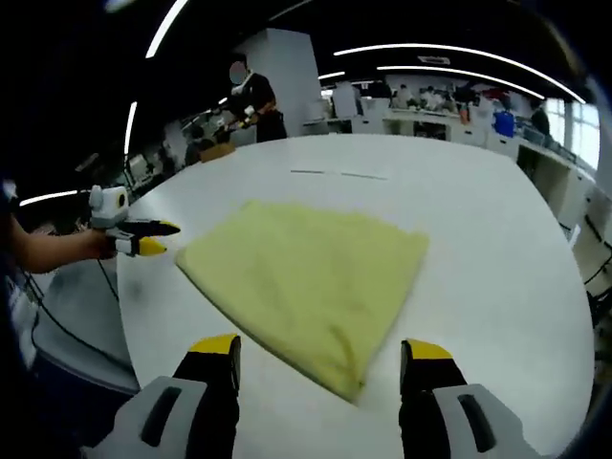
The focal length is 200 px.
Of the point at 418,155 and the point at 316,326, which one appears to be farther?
the point at 418,155

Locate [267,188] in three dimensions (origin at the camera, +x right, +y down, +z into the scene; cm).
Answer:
(-12.6, -14.5, 49.1)

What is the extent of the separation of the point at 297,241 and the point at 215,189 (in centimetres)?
48.4

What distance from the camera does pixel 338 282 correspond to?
215 millimetres

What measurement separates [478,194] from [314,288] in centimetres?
38.7

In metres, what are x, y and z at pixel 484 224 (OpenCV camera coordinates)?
(0.272, -0.036, 0.246)

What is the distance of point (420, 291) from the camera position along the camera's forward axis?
0.620 feet

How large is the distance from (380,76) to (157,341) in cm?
639.3

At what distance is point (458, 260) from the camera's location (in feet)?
0.676

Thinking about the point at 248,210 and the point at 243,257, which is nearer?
the point at 243,257

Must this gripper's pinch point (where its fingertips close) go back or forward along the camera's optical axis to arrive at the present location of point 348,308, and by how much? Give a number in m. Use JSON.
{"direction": "forward", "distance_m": 0.061}

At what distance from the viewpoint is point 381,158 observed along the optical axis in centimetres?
54.8

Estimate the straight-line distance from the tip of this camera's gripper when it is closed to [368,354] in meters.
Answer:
0.052

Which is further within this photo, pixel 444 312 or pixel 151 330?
pixel 151 330

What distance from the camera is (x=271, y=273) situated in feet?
0.811

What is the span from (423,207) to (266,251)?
263 mm

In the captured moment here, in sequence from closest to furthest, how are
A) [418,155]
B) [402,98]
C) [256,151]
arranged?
[418,155] → [256,151] → [402,98]

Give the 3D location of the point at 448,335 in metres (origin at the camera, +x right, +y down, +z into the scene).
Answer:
(0.119, 0.081, 0.144)

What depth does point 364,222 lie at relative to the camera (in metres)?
0.290

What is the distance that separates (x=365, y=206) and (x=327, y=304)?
20.2 cm

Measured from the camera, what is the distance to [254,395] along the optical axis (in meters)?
0.133

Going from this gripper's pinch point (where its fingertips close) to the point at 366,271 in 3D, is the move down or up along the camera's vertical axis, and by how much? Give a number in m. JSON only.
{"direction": "up", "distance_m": 0.028}

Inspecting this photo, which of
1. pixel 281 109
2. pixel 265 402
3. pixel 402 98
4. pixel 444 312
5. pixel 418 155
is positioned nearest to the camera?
pixel 265 402

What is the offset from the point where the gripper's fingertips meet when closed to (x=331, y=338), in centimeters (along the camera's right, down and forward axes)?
(0.2, 2.7, 4.0)

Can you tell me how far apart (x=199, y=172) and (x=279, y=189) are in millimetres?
900

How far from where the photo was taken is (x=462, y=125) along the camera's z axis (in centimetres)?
136.4

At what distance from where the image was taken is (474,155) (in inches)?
20.73
